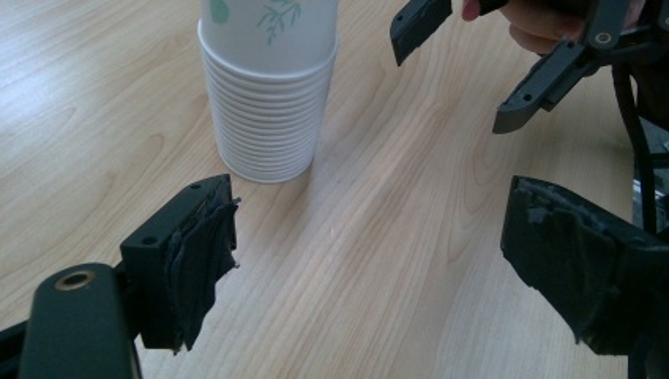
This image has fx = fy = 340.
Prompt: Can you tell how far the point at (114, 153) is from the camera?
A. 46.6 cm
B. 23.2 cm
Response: B

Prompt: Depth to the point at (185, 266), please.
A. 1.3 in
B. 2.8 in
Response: B

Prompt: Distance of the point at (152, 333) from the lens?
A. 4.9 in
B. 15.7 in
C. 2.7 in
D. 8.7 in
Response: C

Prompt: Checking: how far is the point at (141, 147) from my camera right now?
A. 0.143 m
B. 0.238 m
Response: B

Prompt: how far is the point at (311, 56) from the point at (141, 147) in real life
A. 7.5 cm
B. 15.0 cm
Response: B

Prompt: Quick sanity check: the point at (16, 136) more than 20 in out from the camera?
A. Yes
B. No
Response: B

